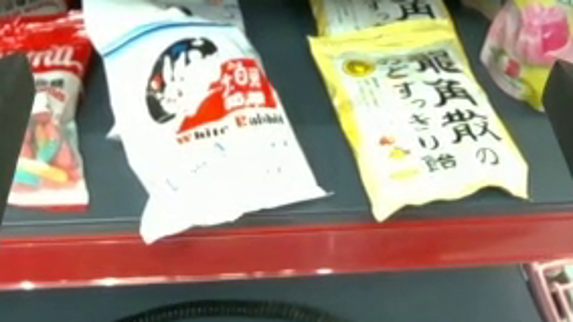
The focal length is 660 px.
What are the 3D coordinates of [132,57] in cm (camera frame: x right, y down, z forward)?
(-10.9, -7.3, 46.5)

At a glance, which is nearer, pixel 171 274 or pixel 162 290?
pixel 171 274

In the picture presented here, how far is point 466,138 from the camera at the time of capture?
19.33 inches

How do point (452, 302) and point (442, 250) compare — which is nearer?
point (442, 250)

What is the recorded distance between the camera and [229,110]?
1.499 ft

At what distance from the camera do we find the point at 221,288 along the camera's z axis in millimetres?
831

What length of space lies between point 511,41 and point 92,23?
1.065 ft

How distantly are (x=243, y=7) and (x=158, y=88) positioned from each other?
0.166 metres

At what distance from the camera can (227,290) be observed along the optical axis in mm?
829

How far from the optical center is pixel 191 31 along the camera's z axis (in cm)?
47.6

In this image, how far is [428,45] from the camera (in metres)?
0.556

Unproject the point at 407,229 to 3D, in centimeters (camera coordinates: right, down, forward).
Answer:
(8.2, 4.6, 46.6)

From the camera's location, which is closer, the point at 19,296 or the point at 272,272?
the point at 272,272

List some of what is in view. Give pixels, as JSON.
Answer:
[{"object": "black cable", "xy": [205, 310]}]

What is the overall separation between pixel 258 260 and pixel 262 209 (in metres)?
0.034

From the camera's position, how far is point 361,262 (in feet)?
1.543

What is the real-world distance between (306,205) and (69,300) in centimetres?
45.8

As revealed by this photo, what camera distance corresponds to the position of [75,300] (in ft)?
2.641
